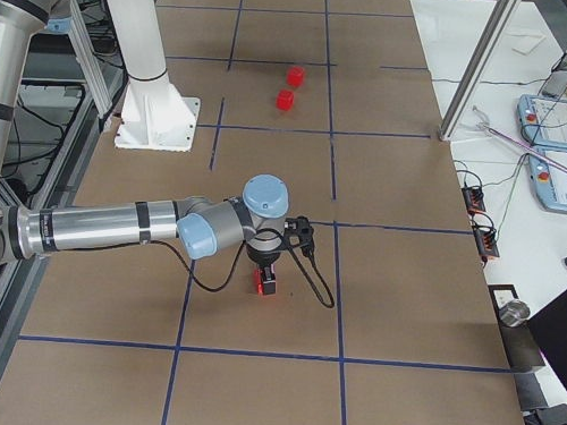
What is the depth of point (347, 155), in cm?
140.3
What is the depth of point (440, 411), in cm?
93.8
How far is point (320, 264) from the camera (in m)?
1.162
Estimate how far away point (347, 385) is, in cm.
97.4
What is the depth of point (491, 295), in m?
1.123
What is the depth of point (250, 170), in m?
1.360
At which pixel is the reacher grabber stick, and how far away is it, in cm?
(487, 125), 164.8 cm
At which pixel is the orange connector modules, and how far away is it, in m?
(484, 236), 1.293 m
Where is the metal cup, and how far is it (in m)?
(512, 314), 1.084 m
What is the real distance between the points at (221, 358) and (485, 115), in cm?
144.0
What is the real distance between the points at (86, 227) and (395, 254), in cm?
82.2
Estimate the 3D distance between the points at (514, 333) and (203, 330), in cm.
79.9
